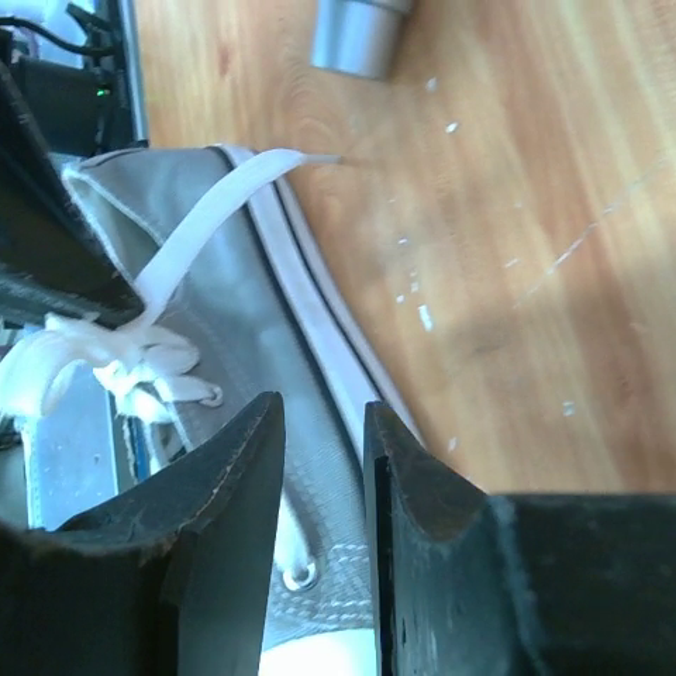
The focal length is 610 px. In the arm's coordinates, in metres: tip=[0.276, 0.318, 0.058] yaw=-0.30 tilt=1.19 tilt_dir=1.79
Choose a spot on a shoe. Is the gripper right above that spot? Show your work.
Shoe: at (241, 331)
Where the gripper would land: (447, 401)
Gap right in the image ≈ -0.061 m
Gap up in the image ≈ 0.023 m
Image right, in the arm's axes = (cos(yaw), sin(yaw)) = (cos(-0.30), sin(-0.30)) = (0.955, -0.296)
Image up, in the arm's axes = (-sin(yaw), cos(yaw)) = (0.296, 0.955)
Move = gap right × image right + gap up × image up = -0.061 × (0.955, -0.296) + 0.023 × (0.296, 0.955) = (-0.051, 0.040) m
Target = tip + move = (0.276, 0.318) + (-0.051, 0.040) = (0.225, 0.358) m
Length of the move = √((-0.051)² + 0.040²) = 0.065 m
Lined up (within 0.02 m)? 0.065 ≥ 0.02, so no
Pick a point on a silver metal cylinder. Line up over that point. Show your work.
Silver metal cylinder: at (371, 38)
Where the gripper would land: (447, 401)
Gap right in the image ≈ -0.009 m
Gap up in the image ≈ 0.108 m
Image right, in the arm's axes = (cos(yaw), sin(yaw)) = (cos(-0.30), sin(-0.30)) = (0.955, -0.296)
Image up, in the arm's axes = (-sin(yaw), cos(yaw)) = (0.296, 0.955)
Move = gap right × image right + gap up × image up = -0.009 × (0.955, -0.296) + 0.108 × (0.296, 0.955) = (0.023, 0.106) m
Target = tip + move = (0.276, 0.318) + (0.023, 0.106) = (0.299, 0.424) m
Length of the move = √(0.023² + 0.106²) = 0.108 m
Already lined up (within 0.02 m)? 0.108 ≥ 0.02, so no
